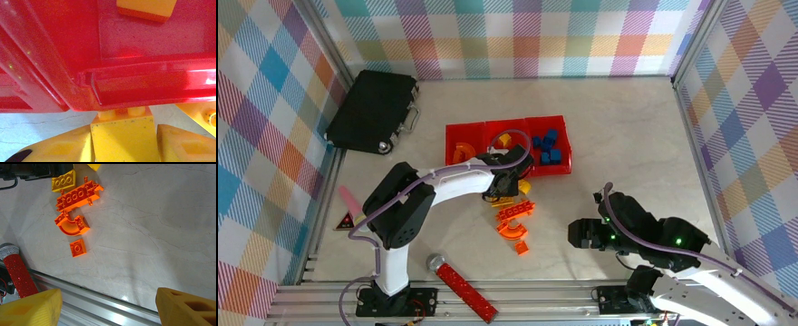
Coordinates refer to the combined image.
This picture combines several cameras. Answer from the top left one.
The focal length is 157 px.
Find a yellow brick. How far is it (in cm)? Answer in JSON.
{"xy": [123, 145], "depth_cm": 7.6}
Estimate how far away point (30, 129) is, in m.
0.111
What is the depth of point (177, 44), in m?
0.104
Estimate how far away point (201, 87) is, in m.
0.071
